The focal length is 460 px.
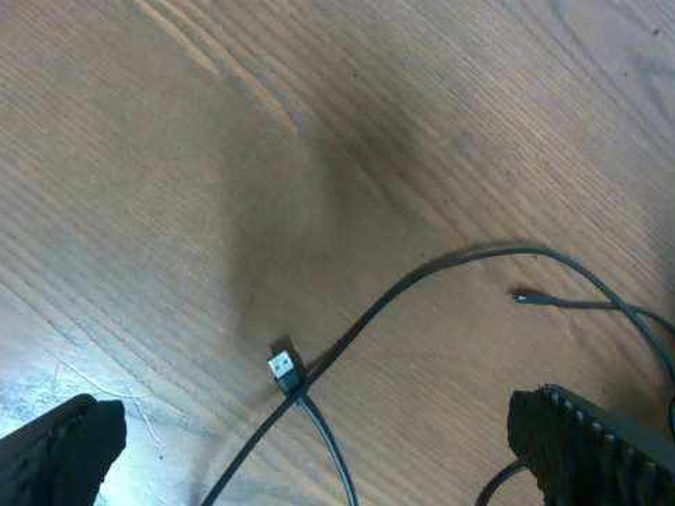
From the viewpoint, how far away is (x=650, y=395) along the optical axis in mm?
352

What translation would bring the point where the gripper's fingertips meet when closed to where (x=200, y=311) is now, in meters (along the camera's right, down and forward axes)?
(-0.075, 0.000, 0.170)

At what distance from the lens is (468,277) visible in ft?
1.053

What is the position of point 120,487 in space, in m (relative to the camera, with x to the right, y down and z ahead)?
(-0.118, 0.127, 0.239)

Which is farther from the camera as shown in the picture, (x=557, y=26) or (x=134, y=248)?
(x=557, y=26)

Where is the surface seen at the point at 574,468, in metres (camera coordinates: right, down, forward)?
(0.041, 0.037, 0.080)

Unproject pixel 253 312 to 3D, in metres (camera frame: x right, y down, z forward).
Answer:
(-0.051, 0.036, 0.274)

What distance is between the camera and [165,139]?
0.273 m

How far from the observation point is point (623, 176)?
0.377 meters

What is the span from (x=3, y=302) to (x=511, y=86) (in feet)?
1.214

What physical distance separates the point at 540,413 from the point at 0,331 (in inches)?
10.29

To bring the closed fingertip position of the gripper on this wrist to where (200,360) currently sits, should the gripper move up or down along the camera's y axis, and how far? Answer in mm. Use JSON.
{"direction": "down", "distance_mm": 29}

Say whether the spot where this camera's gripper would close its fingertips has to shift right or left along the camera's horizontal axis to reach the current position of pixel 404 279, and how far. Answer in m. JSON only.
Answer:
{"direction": "right", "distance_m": 0.049}

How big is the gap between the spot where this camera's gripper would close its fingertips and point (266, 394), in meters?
0.185

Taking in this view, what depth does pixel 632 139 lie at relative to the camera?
38.6cm

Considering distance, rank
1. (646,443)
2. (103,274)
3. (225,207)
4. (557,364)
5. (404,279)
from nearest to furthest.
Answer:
(646,443) < (103,274) < (225,207) < (404,279) < (557,364)

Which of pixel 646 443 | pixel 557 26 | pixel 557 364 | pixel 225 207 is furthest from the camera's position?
pixel 557 26

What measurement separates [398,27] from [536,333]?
24.2 cm

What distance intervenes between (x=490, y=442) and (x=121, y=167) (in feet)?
0.958

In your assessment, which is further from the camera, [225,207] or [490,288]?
[490,288]

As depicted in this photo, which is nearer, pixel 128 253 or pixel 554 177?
pixel 128 253

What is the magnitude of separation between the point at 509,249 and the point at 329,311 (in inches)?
5.55

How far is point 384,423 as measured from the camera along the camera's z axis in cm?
28.8

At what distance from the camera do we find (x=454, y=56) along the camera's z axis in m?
0.346

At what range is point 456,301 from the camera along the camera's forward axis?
0.316m

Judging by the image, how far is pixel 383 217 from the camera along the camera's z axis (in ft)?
1.012

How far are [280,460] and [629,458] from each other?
0.233 m
